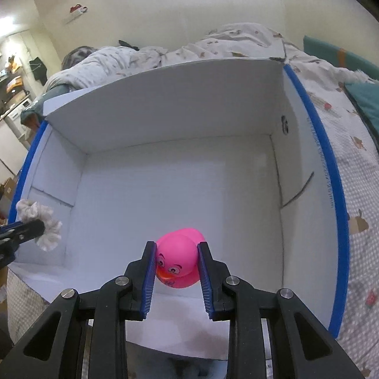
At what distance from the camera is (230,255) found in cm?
18.5

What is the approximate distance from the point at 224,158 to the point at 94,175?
21.4cm

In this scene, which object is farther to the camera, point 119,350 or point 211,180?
point 211,180

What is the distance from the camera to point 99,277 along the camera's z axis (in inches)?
7.99

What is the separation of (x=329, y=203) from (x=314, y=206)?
25 millimetres

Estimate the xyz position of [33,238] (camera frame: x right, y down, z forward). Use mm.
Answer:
(-163, 48, 130)

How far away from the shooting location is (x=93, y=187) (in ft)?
0.879

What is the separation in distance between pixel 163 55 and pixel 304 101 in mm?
1274

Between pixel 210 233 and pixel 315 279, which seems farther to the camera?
pixel 210 233

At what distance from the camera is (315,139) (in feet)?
0.326

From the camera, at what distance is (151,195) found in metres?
0.235

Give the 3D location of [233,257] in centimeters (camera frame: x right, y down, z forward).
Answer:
(4.9, 7.4, 18.4)

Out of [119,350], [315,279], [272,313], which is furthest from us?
[315,279]

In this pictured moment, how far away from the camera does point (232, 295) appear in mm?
68

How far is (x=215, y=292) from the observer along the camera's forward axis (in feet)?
0.231

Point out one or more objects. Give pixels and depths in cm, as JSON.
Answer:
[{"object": "scrunchie", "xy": [51, 234], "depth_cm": 15.2}, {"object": "pink rubber duck", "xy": [179, 261], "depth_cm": 10.4}, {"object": "box floor", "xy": [179, 181], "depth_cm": 23.4}]

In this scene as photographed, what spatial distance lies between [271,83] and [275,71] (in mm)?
16

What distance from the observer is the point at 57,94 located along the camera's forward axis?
429mm
